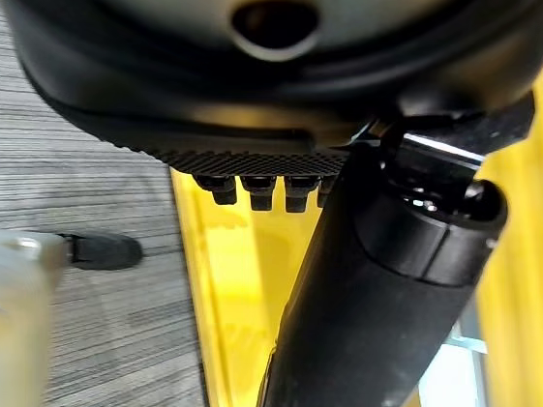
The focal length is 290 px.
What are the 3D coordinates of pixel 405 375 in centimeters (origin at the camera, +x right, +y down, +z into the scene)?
(3.7, 4.8, 7.7)

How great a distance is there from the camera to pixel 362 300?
0.077 meters

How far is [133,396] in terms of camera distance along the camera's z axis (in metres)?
0.528

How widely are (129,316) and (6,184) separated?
0.290m

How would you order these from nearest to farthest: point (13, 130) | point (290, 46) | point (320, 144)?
point (290, 46), point (320, 144), point (13, 130)

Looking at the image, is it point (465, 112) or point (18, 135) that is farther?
point (18, 135)

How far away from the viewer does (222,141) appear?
7.4 cm

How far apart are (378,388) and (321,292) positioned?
32 mm

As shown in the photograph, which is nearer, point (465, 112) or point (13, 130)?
point (465, 112)

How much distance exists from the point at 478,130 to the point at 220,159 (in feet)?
0.221

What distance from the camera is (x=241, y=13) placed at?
48 mm

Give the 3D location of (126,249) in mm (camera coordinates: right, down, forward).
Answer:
(-256, 83, 525)

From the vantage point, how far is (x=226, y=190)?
15.3 cm

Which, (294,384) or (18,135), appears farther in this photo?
(18,135)

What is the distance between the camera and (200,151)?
8.3 centimetres

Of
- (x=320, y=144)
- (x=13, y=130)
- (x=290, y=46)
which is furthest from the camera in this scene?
(x=13, y=130)

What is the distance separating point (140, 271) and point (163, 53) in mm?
571

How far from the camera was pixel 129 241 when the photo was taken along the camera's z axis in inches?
21.14

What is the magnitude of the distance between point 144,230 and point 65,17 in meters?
0.564

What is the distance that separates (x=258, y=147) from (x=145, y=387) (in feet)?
2.072

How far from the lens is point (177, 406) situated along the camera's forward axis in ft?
1.840

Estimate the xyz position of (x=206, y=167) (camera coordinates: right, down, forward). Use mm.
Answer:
(-22, -12, 100)

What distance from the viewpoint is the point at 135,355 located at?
21.13 inches
